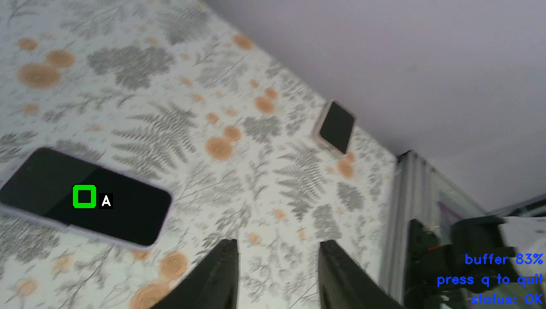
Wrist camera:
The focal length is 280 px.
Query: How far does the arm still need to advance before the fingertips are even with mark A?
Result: 16.5 cm from the fingertips.
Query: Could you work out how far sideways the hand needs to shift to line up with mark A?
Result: 20.0 cm to the left, more or less.
